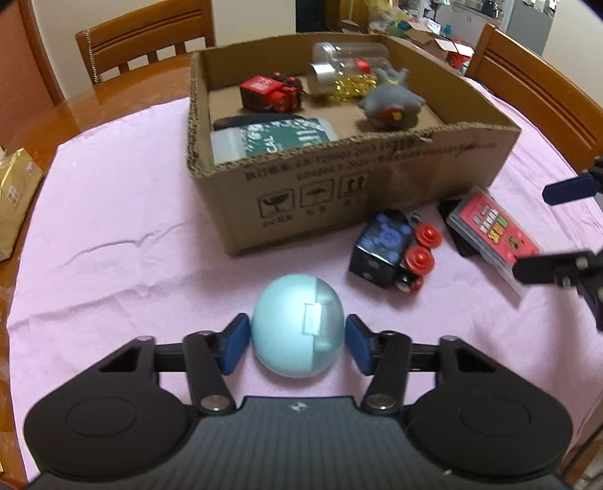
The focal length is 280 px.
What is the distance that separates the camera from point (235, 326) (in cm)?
12.7

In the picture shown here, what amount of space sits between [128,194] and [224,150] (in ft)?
0.41

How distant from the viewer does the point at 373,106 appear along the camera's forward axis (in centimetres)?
21.0

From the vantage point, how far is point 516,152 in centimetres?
26.3

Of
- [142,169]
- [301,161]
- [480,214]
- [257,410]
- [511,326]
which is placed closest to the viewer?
[257,410]

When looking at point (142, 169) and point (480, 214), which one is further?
point (142, 169)

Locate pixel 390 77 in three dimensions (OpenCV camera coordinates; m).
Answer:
(0.089, -0.171, 0.223)

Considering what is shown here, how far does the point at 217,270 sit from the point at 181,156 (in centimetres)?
13.6

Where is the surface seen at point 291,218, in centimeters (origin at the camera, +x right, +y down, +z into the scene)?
(-0.4, -2.2, 17.2)

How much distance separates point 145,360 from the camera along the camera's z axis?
73 mm

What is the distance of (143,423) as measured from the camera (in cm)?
4.6

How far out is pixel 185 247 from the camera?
0.19 meters

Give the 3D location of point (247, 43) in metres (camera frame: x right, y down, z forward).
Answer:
(-0.059, -0.248, 0.259)

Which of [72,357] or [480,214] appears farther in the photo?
[480,214]

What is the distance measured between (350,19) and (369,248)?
3932mm

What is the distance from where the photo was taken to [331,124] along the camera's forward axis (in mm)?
244

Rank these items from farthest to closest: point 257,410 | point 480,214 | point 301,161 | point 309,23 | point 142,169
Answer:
point 309,23 → point 142,169 → point 480,214 → point 301,161 → point 257,410

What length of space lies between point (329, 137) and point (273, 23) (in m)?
2.04

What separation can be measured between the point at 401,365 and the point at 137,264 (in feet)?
0.61

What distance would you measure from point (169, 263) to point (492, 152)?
0.855 feet

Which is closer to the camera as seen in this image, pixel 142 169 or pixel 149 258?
pixel 149 258

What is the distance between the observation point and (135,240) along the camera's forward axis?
193mm

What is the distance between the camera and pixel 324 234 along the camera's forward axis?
196 mm
